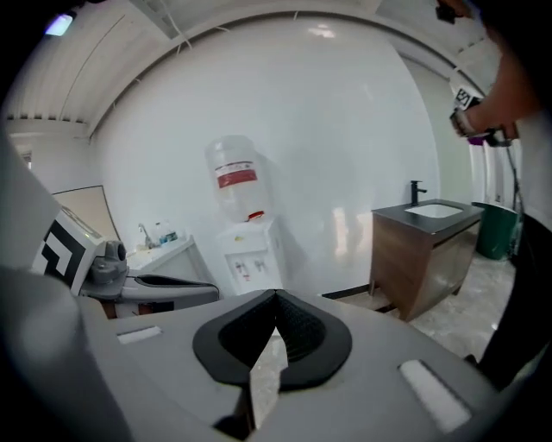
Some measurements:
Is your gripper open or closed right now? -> Closed or nearly closed.
what depth is point [286, 217] at
(Unit: cm) -> Its depth is about 82.3 centimeters.
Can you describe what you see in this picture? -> Beyond the black-tipped gripper is a white-walled room with a bottled water dispenser in the middle, a sink on a wooden cabinet and a green bin to the right, a white basin and another gripper-like device to the left, and part of a person at the right edge.
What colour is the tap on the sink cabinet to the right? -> The tap is black.
What's the straight distance from point [209, 207] over to point [286, 217]? (Unit: cm) -> It's about 53.8 centimeters.
How much distance separates the camera from the dispenser at [248, 258]? (Unit: cm) -> About 65.0 centimeters from the camera.
